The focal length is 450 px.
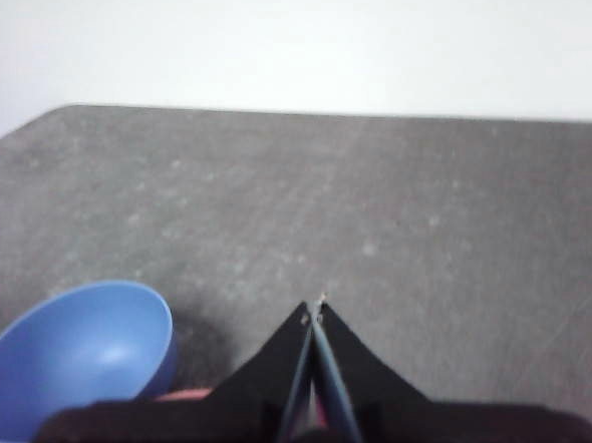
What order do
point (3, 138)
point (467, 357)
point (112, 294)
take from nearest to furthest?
1. point (467, 357)
2. point (112, 294)
3. point (3, 138)

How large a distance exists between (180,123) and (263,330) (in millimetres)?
531

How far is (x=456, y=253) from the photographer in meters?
0.471

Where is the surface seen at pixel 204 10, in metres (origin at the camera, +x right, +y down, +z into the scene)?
(-0.153, -0.354, 0.771)

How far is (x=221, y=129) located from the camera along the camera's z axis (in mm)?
797

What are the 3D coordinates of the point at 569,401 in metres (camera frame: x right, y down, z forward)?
(0.205, 0.135, 0.331)

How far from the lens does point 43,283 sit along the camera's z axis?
53.2cm

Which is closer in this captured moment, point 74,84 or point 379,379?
point 379,379

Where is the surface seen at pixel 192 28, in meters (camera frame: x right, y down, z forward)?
(-0.179, -0.335, 0.798)

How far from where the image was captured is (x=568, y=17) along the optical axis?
1.936 ft

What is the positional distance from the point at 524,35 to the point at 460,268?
14.94 inches

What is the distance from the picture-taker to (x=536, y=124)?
26.00 inches

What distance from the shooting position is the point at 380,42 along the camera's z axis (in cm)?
69.8

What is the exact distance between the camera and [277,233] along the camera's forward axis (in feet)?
1.785

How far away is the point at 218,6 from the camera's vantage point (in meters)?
0.758

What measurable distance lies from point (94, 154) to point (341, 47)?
447mm

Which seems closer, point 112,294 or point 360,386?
point 360,386

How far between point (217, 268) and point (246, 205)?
0.117 m

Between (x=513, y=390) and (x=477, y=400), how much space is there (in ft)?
0.098

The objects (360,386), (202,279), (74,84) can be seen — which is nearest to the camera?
(360,386)

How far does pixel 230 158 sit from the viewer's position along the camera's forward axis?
2.317 feet

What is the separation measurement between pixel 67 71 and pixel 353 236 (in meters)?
0.760

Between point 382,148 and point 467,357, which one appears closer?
point 467,357
